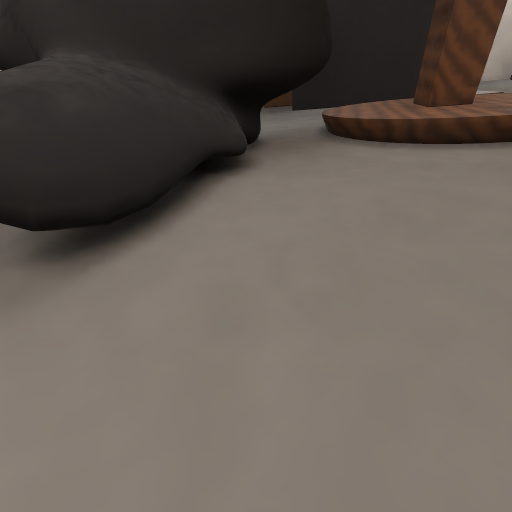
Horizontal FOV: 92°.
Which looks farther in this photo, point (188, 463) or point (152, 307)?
point (152, 307)

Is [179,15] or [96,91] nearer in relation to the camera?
[96,91]

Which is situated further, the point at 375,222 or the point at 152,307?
the point at 375,222

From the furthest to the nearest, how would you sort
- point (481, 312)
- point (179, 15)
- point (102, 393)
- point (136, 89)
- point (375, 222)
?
point (179, 15), point (136, 89), point (375, 222), point (481, 312), point (102, 393)

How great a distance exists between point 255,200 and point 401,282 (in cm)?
21.2

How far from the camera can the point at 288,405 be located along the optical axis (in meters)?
0.115

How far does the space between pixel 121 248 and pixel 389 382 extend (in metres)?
0.254

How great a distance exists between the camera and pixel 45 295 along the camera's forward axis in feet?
0.657

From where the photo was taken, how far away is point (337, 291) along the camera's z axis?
175 millimetres

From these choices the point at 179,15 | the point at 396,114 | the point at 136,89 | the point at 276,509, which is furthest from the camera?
the point at 396,114

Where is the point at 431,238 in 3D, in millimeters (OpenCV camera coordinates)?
(157, -16, 222)

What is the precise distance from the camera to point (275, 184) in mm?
385

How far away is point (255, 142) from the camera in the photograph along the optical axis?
2.353ft

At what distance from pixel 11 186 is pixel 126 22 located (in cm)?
45.2

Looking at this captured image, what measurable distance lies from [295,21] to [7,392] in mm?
702

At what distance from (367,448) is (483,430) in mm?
48

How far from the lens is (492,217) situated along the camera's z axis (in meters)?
0.243

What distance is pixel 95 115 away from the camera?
26.6 cm

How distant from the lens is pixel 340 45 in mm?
1352

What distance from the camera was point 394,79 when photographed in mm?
1370

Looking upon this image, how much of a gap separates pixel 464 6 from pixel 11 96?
2.776 ft

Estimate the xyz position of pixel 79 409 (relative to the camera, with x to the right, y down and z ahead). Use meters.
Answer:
(-0.087, 0.076, 0.122)

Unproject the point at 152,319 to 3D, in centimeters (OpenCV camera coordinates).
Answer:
(-7.0, 4.3, 16.8)
